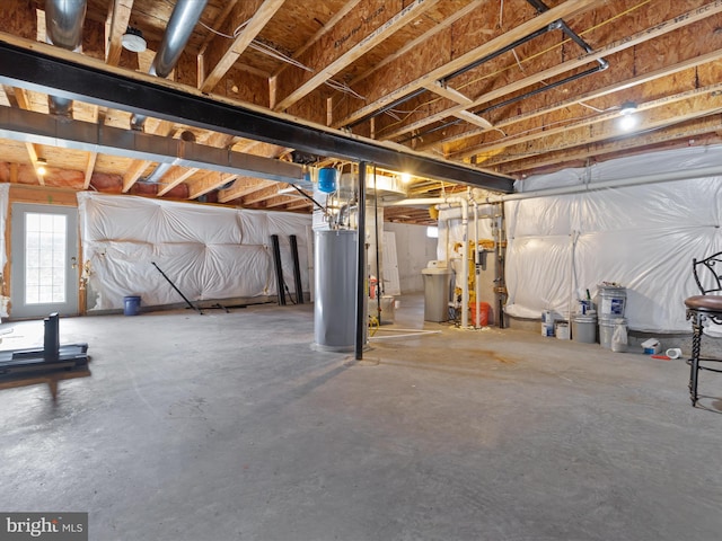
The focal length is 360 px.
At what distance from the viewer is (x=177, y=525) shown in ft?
4.57

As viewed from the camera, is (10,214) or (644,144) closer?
(644,144)

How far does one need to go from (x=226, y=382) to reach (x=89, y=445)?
1.13 meters

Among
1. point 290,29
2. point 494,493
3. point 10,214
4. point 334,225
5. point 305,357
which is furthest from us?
point 10,214

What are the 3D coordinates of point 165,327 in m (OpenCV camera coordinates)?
(-3.07, 0.89, 5.62)

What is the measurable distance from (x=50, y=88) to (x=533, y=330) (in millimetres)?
5873

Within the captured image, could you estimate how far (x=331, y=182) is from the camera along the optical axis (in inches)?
175

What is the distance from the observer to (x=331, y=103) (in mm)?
3502

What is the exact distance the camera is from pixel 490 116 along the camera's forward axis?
364 centimetres

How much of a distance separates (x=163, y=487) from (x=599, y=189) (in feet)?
18.0

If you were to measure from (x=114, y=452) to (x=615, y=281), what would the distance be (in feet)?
17.6

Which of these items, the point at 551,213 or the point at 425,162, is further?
the point at 551,213

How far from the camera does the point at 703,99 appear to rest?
3.28 meters

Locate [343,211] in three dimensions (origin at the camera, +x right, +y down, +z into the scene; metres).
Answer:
(-0.22, -0.76, 4.62)

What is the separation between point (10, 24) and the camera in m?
2.10

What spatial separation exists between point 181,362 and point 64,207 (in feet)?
16.5

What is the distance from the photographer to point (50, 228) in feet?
21.2

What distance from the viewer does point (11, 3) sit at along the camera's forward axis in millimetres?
2092

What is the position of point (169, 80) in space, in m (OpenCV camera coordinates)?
(-1.36, -1.35, 2.55)

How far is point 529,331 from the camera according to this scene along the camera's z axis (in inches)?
211

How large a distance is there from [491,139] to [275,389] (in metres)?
3.55

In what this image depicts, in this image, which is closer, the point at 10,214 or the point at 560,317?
the point at 560,317

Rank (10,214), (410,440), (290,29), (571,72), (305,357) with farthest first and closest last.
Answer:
(10,214) > (305,357) > (571,72) > (290,29) > (410,440)
